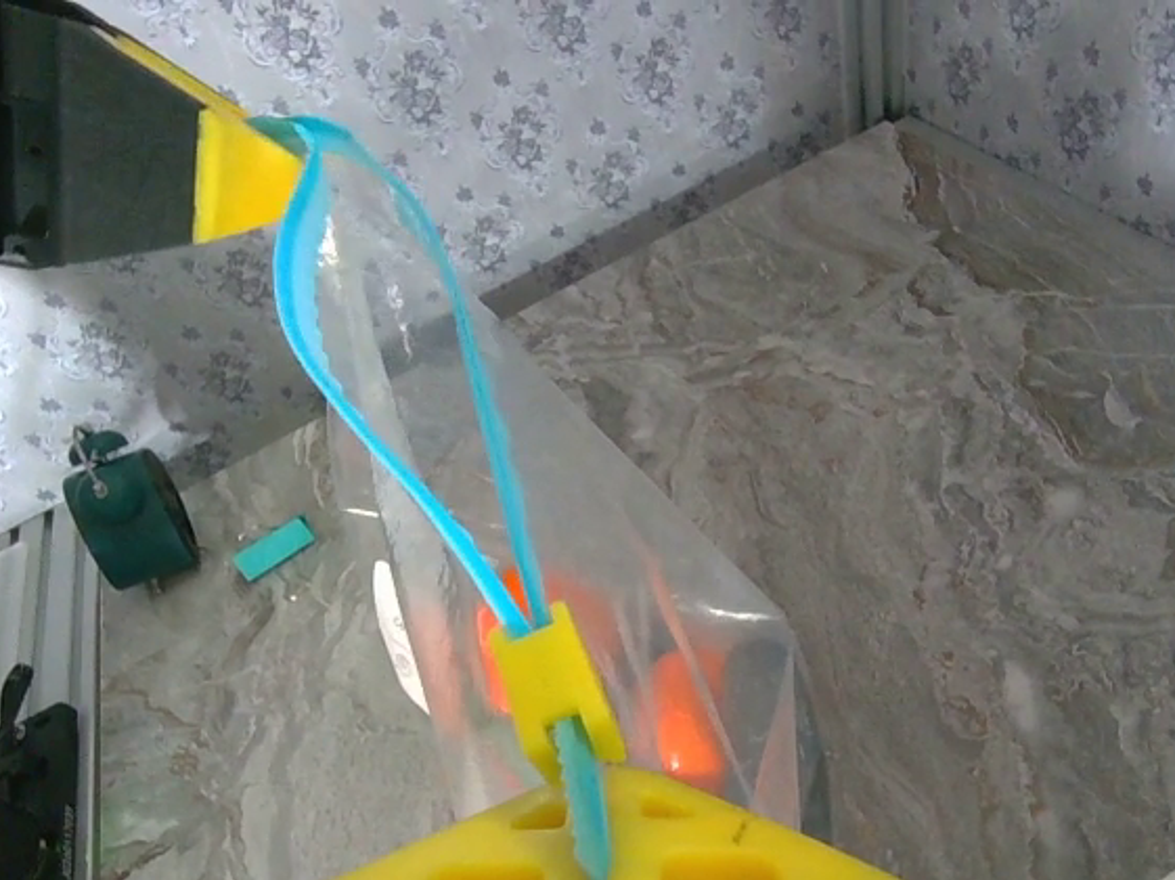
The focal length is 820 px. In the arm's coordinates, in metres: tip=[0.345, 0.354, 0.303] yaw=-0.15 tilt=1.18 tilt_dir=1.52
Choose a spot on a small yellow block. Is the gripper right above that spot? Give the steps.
Small yellow block: at (545, 669)
Going straight down, the gripper lands at: (602, 813)
Error right in the picture ≈ 0.007 m, ignoring height (the point only appears left of the landing spot because of the viewpoint)
Error up in the picture ≈ -0.006 m, ignoring height (the point only appears above the landing spot because of the viewpoint)
Picture right, in the arm's axes = (cos(yaw), sin(yaw)) = (cos(-0.15), sin(-0.15)) = (0.989, -0.149)
Picture up, in the arm's axes = (-sin(yaw), cos(yaw)) = (0.149, 0.989)
Move = error right · picture right + error up · picture up = 0.007 · (0.989, -0.149) + (-0.006) · (0.149, 0.989) = (0.006, -0.007) m
Goal = tip + move = (0.345, 0.354) + (0.006, -0.007) = (0.351, 0.347) m
Length of the move = √(0.006² + (-0.007)²) = 0.009 m
Lined up (within 0.02 m)? 0.009 < 0.02, so yes
